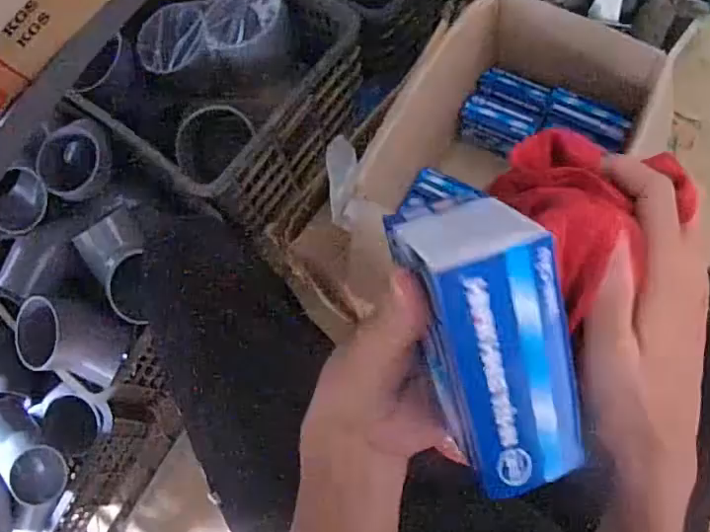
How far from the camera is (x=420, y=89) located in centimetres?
65.2

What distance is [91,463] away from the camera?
0.856 metres

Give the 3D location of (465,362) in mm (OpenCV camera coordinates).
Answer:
(36, 31, 194)

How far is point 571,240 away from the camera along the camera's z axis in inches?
8.02

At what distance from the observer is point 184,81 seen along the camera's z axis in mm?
872

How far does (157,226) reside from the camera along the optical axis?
2.630ft

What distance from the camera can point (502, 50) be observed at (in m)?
0.746

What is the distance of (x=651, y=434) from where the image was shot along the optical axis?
22.6cm

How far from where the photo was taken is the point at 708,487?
46.1cm

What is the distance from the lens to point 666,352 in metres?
0.231
